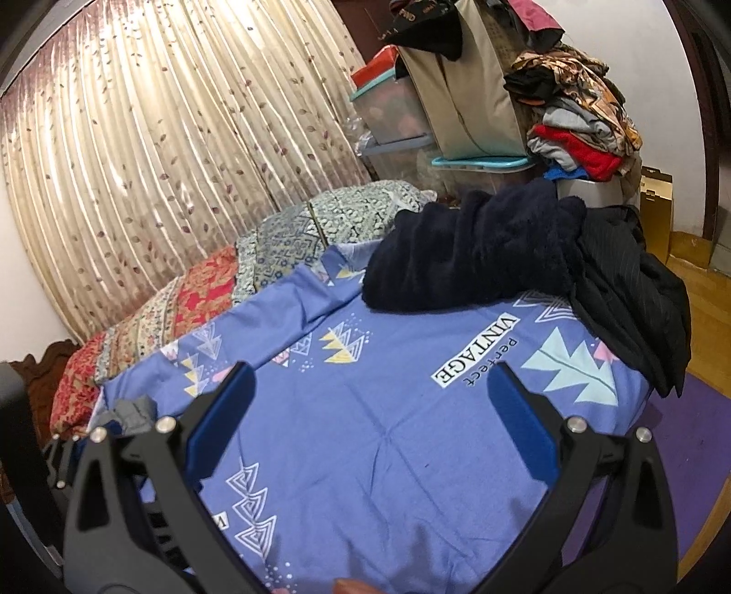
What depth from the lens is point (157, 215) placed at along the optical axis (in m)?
1.054

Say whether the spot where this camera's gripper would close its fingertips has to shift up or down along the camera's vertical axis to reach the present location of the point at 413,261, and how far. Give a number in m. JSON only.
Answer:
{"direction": "up", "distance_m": 0.094}

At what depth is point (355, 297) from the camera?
691 mm

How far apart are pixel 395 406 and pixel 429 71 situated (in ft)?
2.664

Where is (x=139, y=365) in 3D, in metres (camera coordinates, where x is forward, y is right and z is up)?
(0.632, -0.718, -0.233)

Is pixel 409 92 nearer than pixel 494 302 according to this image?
No

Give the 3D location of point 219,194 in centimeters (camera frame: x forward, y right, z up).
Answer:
(119.2, -74.1, 47.4)

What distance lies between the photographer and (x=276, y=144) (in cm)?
122.0

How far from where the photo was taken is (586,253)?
0.346 meters

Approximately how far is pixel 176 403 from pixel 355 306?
1.859ft

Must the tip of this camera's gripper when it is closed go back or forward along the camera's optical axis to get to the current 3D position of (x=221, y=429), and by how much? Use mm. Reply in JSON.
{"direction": "back", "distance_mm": 51}

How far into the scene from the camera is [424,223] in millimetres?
580

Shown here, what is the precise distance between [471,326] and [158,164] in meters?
1.477

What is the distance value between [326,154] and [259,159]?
359 millimetres

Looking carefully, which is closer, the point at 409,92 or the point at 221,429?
the point at 221,429

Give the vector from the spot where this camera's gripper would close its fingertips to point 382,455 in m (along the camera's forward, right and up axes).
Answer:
(0.201, 0.016, -0.185)

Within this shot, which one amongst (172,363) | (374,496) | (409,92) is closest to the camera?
(374,496)

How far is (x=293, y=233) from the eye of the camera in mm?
794

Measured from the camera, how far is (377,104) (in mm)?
1057

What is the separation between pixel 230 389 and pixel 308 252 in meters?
0.681

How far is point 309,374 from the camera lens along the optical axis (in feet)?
1.766

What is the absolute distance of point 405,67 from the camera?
2.311 feet

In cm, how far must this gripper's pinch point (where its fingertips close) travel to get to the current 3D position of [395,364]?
34.6

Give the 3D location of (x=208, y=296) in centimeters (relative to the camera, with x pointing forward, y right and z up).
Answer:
(76.1, -49.4, -1.8)

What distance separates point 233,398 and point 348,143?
1.492 metres

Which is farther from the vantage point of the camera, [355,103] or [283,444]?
[355,103]

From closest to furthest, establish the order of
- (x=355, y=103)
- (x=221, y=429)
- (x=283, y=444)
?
1. (x=221, y=429)
2. (x=283, y=444)
3. (x=355, y=103)
